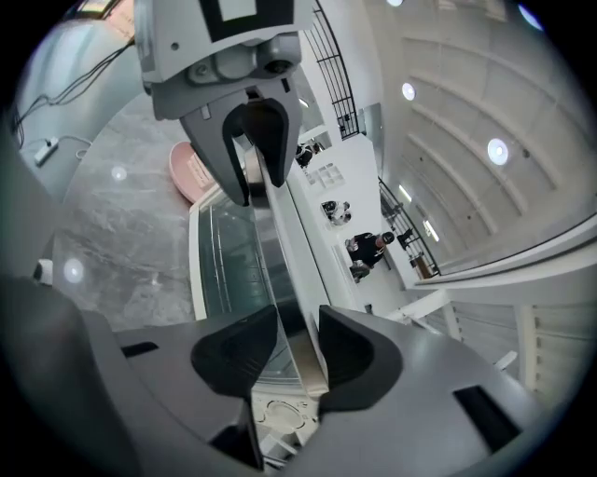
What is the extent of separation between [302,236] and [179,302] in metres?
0.247

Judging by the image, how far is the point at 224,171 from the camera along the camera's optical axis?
0.332 ft

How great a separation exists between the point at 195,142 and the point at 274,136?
78 mm

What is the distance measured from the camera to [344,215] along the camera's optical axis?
3.663 m

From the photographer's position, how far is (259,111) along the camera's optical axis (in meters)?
0.105

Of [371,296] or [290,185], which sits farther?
[371,296]

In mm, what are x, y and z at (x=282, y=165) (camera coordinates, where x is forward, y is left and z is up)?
(139, 15, 75)

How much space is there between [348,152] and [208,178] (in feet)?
16.453

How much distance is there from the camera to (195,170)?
319mm

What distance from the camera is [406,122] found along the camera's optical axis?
3681 millimetres

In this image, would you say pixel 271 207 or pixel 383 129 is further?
pixel 383 129

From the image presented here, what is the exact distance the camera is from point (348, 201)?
12.075ft

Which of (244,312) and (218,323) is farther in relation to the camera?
(244,312)

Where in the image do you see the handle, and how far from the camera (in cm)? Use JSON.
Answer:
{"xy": [281, 252], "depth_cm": 11.9}

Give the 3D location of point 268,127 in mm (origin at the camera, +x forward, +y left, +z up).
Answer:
(120, 29, 111)

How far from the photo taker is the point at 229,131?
3.44 inches

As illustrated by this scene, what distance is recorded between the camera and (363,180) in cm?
369.9

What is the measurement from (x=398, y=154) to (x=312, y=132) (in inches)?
147.37
